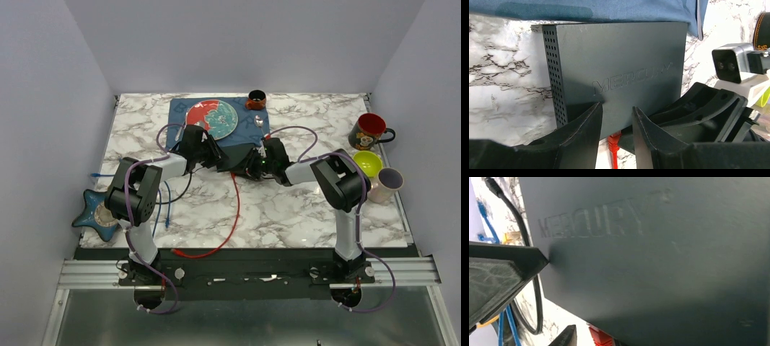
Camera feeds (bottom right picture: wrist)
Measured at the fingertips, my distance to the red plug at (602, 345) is 1.0 cm.
